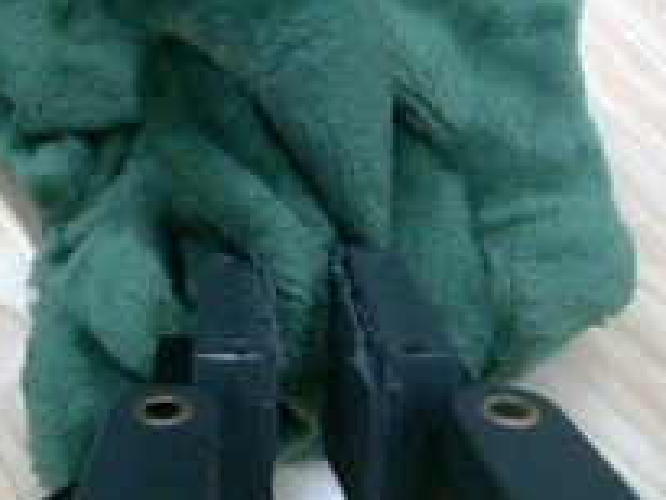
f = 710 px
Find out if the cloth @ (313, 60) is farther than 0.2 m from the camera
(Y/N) N.
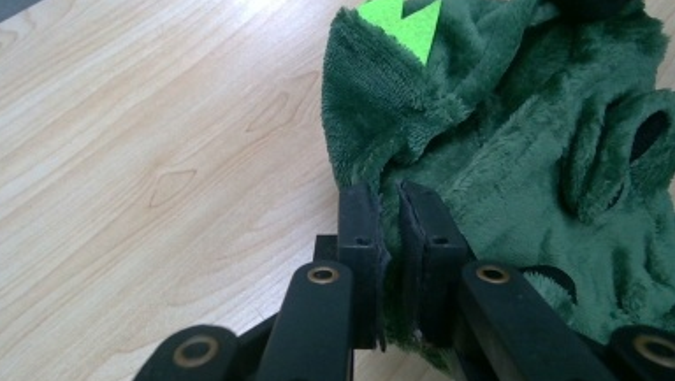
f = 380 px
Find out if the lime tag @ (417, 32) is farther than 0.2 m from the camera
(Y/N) N.
